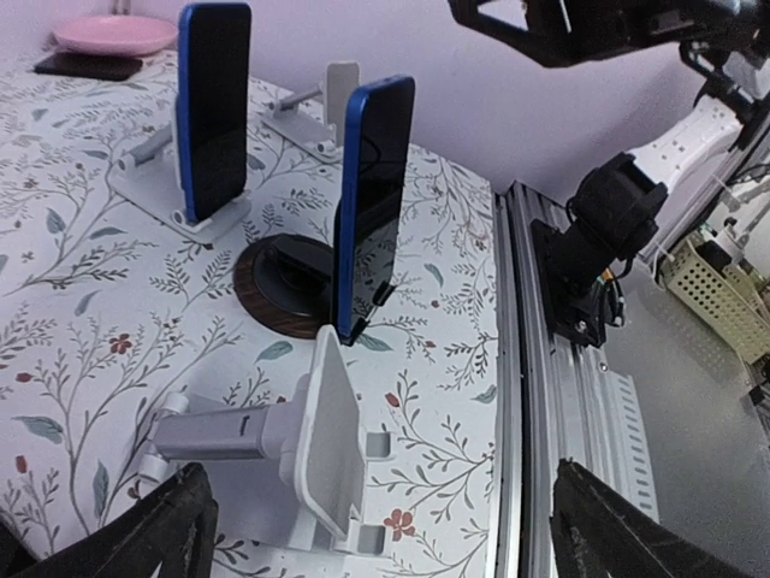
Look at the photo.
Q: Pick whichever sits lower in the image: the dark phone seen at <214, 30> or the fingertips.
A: The fingertips
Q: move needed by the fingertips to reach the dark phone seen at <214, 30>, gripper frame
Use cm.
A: Left by 10.2 cm; up by 13.8 cm; forward by 18.5 cm
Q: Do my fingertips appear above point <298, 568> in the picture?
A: Yes
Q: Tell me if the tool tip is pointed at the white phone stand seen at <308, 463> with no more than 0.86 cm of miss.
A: No
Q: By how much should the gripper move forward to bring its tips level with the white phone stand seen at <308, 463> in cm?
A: ~1.1 cm
